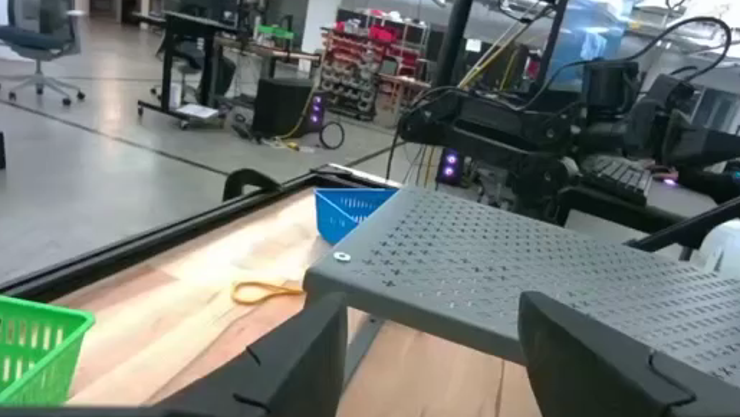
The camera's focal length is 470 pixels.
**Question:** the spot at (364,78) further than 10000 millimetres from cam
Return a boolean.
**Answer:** False

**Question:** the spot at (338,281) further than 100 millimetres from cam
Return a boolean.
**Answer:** True

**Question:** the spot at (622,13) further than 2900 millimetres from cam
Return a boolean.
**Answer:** False

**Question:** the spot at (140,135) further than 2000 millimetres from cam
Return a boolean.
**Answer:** True

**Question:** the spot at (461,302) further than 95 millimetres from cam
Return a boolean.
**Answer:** True

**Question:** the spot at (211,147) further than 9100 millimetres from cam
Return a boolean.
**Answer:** False

